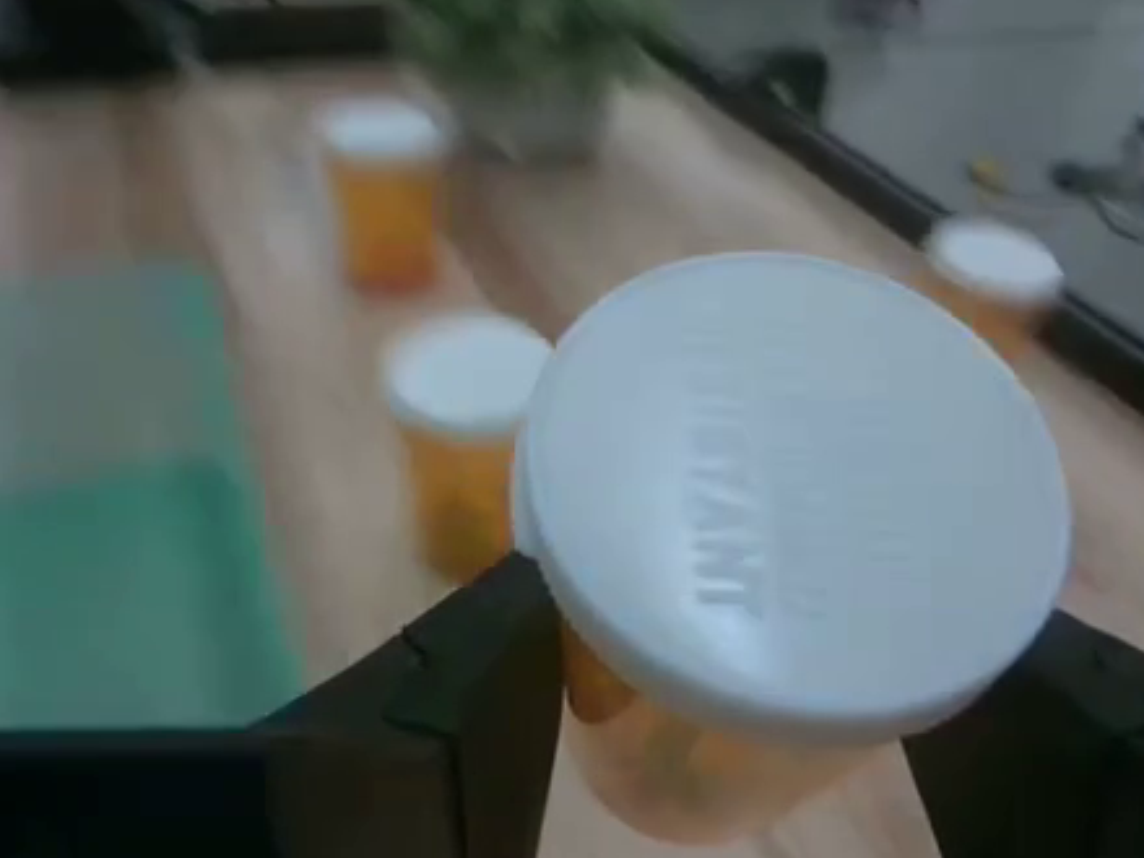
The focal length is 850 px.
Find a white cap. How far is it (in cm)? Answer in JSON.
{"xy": [791, 516], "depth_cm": 7.5}
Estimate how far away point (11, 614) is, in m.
0.22
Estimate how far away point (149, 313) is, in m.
0.33
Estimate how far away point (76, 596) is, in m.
0.23
